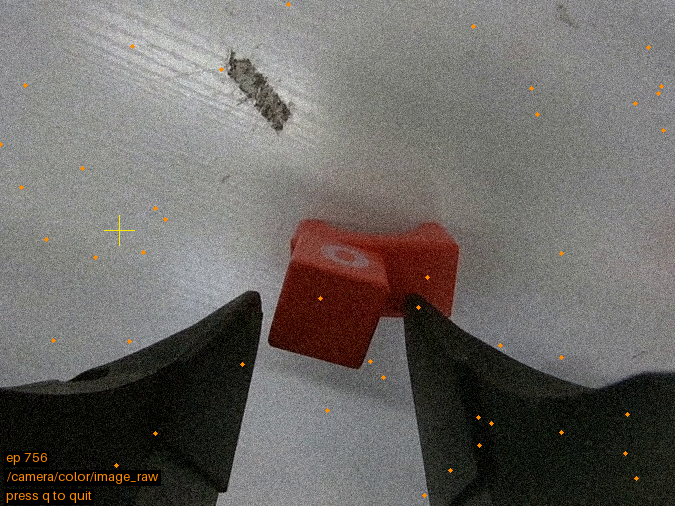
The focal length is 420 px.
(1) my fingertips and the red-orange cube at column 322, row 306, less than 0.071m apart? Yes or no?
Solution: yes
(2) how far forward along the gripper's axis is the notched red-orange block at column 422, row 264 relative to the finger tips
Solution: 0.009m
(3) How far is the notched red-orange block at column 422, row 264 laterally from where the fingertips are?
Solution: right: 0.032m
